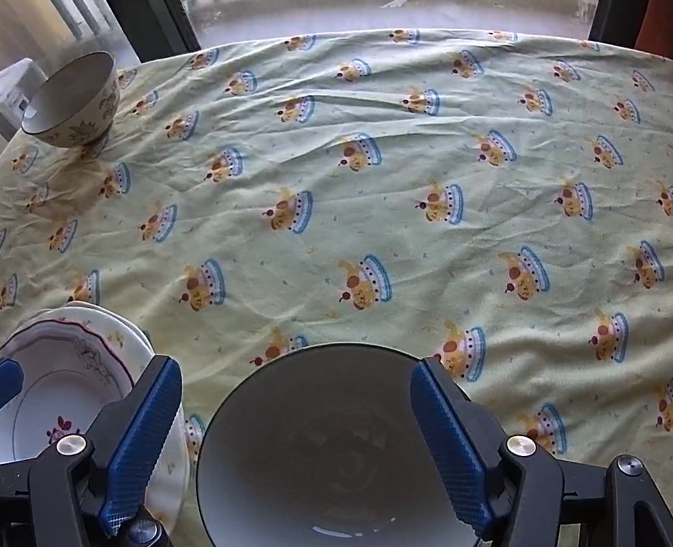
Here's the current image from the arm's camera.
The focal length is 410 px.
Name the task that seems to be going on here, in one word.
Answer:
Stacking
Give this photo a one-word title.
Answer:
Tableware
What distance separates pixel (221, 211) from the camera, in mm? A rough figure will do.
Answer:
About 319 millimetres from the camera.
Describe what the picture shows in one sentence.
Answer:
Black gripper fingers with blue pads reach over a table covered in a wrinkled, pale cloth with a repeating cartoon print, where there are a large bowl, some decorated plates and a smaller patterned bowl.
